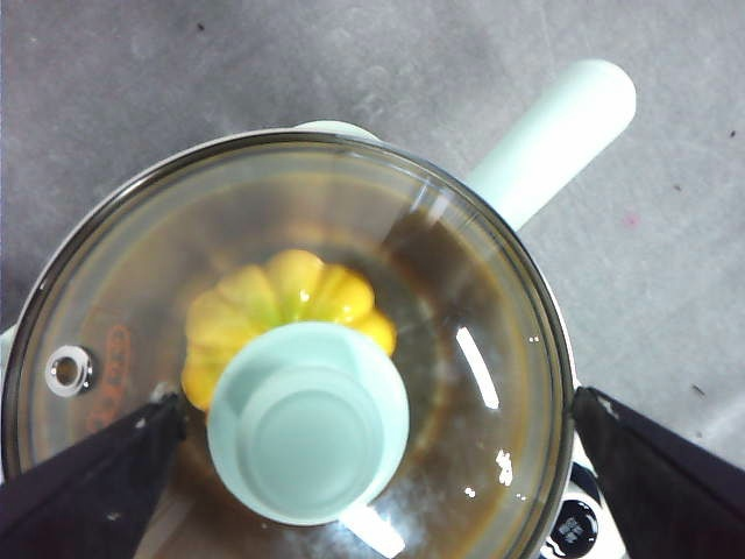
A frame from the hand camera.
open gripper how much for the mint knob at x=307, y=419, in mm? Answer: That'd be about 45 millimetres.
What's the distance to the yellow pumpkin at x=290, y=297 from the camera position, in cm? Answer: Looks like 15.0 centimetres.
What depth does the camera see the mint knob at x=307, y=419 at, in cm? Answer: Roughly 10.5 centimetres from the viewpoint.
